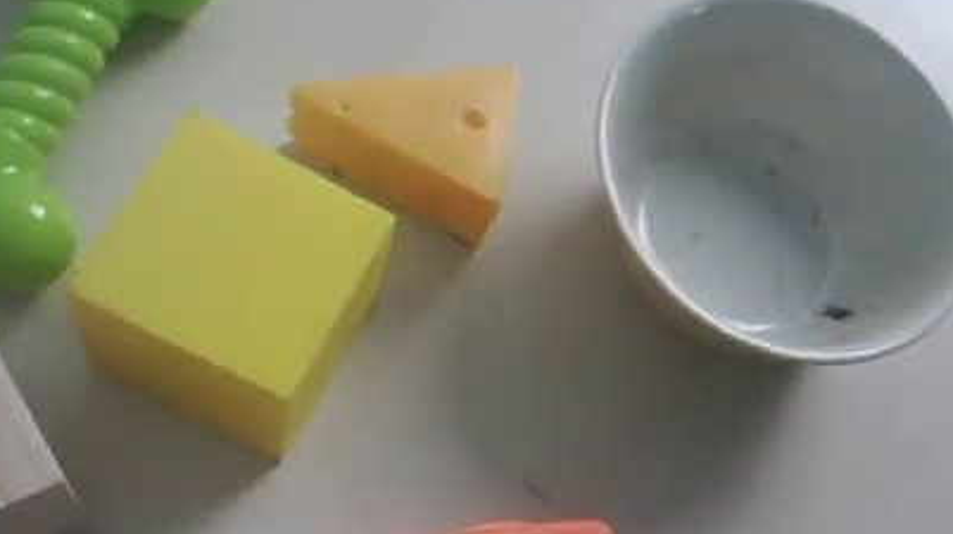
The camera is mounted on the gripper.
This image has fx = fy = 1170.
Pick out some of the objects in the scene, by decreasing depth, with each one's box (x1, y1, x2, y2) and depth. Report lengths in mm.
toy cheese wedge: [290, 66, 520, 244]; 350 mm
yellow cube: [71, 114, 395, 458]; 294 mm

